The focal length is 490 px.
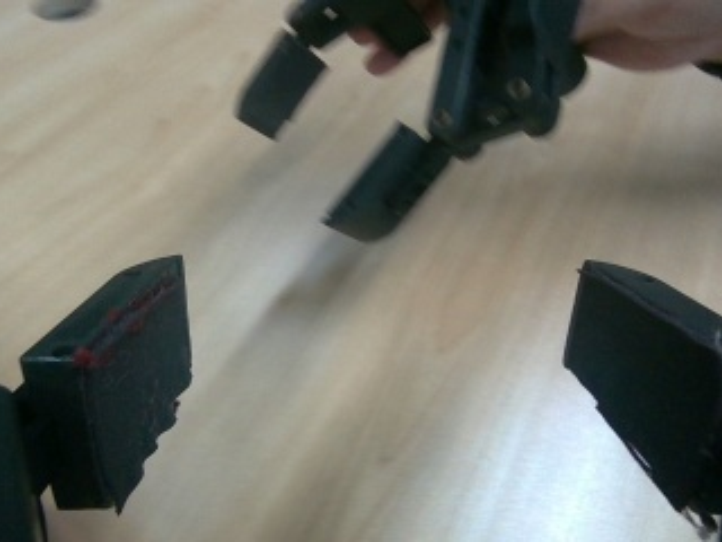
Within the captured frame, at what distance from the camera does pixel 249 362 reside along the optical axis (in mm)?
223

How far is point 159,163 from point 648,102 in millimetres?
337

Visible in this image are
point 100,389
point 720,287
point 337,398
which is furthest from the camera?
point 720,287

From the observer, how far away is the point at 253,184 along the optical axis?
287mm

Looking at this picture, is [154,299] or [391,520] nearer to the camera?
[154,299]

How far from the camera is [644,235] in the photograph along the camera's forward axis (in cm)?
28.2

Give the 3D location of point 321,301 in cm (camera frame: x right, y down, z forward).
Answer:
(-2.0, 1.5, 24.5)

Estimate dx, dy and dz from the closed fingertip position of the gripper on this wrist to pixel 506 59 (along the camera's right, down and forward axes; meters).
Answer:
(0.040, -0.071, 0.035)

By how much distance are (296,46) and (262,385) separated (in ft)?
0.478

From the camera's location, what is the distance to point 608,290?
0.292ft

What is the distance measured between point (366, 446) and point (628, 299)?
145 millimetres

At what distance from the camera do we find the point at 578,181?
12.01 inches

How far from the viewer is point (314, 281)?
25.1 centimetres

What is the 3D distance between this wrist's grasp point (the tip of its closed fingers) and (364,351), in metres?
0.120

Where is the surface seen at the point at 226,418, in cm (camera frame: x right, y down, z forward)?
(-5.8, 6.4, 20.8)

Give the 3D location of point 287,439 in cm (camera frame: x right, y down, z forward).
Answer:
(-3.1, 7.1, 20.5)

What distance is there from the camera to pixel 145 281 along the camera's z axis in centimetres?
8.4

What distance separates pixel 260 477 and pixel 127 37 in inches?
13.62

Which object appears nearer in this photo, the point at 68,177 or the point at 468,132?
the point at 468,132

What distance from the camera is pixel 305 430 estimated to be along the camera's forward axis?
0.680 ft

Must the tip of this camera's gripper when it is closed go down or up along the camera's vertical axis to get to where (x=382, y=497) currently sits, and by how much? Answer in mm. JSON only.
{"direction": "down", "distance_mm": 82}

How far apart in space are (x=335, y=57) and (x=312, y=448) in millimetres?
286

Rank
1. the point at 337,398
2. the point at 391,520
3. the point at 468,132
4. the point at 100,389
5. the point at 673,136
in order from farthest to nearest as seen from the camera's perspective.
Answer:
the point at 673,136 > the point at 337,398 > the point at 391,520 > the point at 468,132 > the point at 100,389

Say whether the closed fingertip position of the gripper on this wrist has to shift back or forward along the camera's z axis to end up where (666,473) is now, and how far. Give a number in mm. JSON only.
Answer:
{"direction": "back", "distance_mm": 36}

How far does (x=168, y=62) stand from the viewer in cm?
35.2

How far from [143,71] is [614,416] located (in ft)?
1.207
